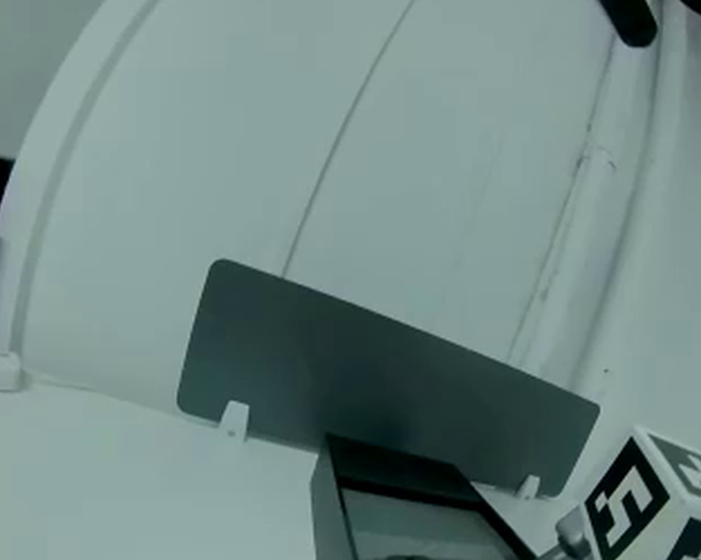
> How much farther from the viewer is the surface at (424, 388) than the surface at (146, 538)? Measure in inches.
approximately 12.2 inches
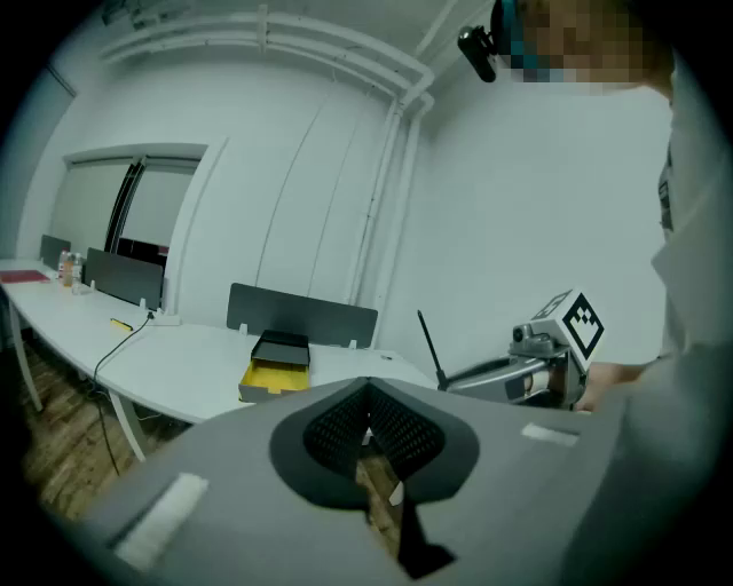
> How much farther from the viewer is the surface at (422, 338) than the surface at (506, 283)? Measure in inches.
approximately 14.2 inches
